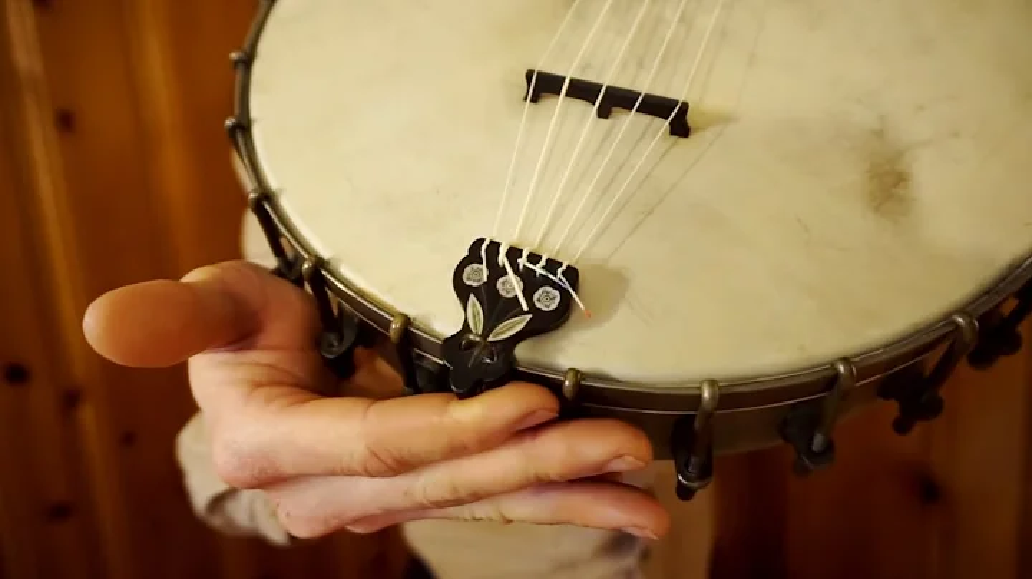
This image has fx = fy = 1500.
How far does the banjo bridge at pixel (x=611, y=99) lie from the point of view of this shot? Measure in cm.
61.7 cm.
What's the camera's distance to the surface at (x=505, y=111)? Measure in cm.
62.3 cm.
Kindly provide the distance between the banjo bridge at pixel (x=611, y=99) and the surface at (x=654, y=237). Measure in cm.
7.4 cm.
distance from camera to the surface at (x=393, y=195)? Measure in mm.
600 mm.
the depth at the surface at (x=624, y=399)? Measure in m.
0.546 m.
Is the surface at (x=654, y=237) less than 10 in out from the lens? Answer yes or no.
No.
